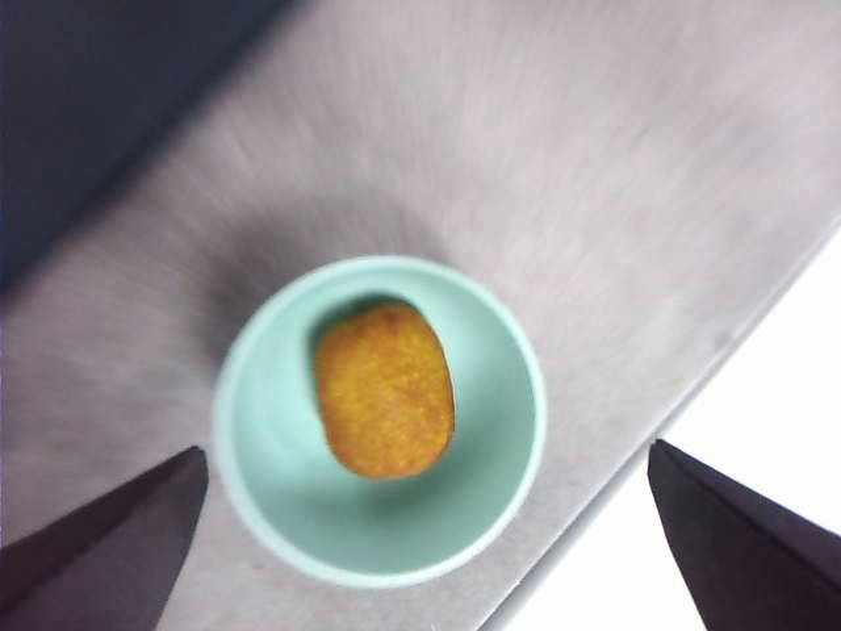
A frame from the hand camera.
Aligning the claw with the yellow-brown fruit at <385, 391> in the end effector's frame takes 1.8 cm to the left and 3.7 cm down.
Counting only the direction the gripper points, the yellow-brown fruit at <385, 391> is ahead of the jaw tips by 10.1 cm.
